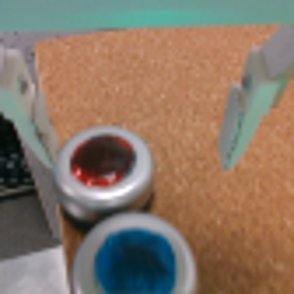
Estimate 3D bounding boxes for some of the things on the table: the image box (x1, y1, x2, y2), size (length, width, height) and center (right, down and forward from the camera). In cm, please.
silver container with red: [52, 126, 154, 224]; [6.4, 6.2, 4.2]; [-2.9, 2.4, 25.5] cm

